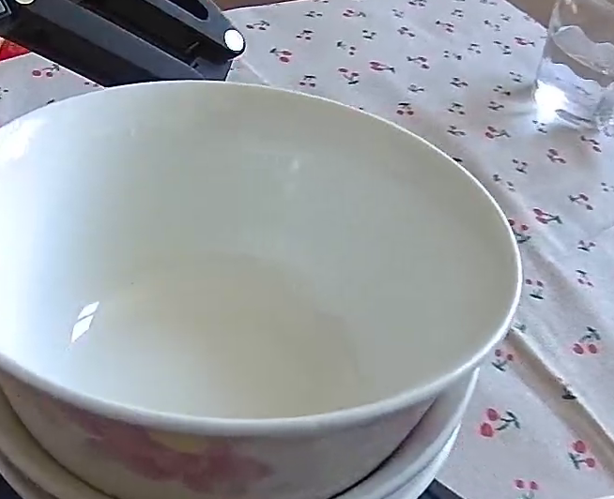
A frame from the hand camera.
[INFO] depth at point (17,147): 12.7 centimetres
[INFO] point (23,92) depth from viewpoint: 37.8 centimetres
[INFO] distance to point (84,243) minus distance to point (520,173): -26.1 centimetres
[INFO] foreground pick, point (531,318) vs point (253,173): Point (253,173)
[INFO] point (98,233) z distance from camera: 14.2 centimetres
